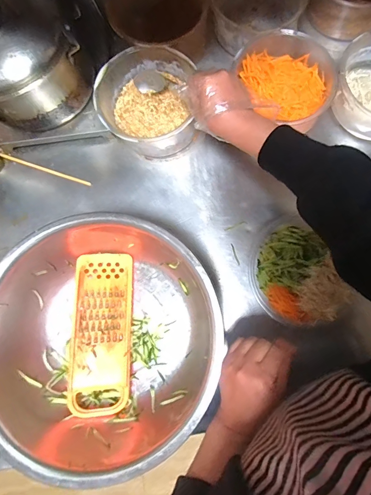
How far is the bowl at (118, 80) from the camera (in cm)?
58.4
